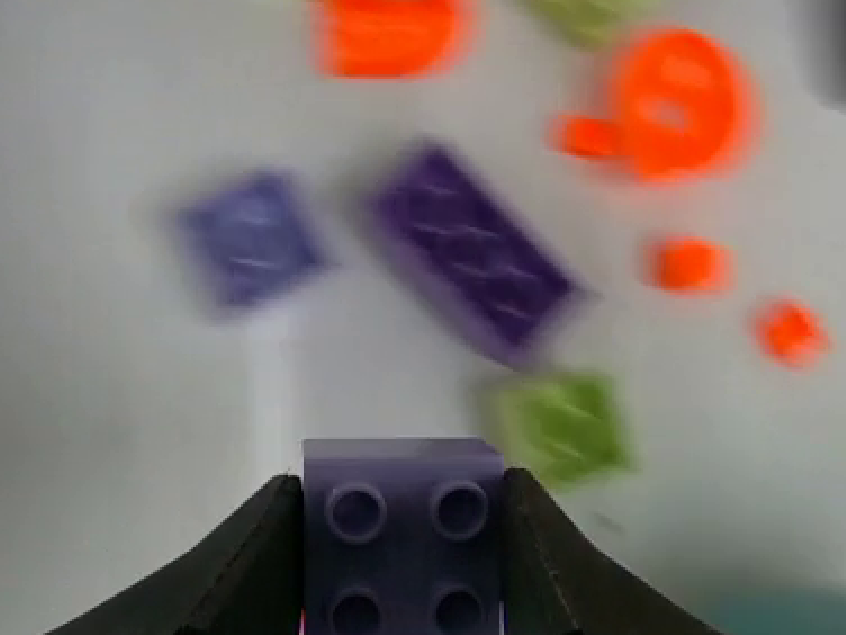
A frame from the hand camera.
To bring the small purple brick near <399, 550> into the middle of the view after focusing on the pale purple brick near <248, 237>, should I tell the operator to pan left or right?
right
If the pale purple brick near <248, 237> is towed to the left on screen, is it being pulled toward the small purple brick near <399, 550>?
no
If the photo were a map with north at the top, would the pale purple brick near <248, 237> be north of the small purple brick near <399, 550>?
yes
